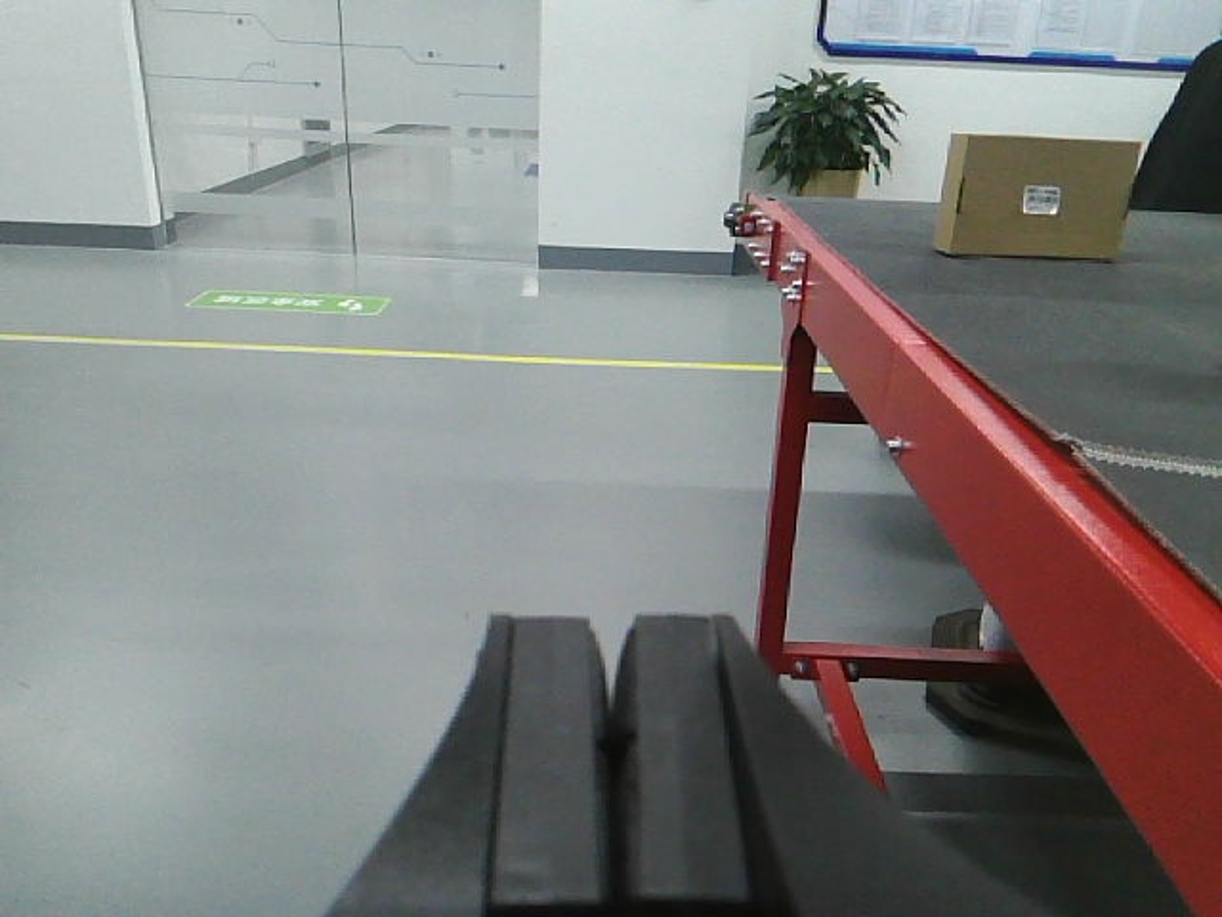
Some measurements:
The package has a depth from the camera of 1.2 m.
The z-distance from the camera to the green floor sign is 3.7 m.
